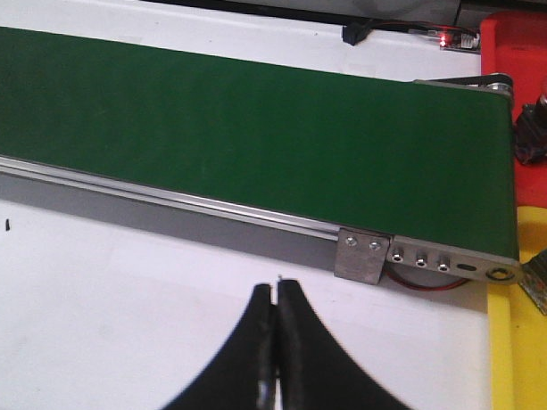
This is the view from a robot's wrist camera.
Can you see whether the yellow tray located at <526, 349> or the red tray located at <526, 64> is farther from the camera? red tray
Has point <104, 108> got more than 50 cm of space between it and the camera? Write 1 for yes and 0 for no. 0
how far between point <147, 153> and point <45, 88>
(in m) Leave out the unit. 0.128
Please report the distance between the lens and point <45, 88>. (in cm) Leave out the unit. 37.9
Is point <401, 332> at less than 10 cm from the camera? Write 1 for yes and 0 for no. 0
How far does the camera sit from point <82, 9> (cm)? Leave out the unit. 57.2
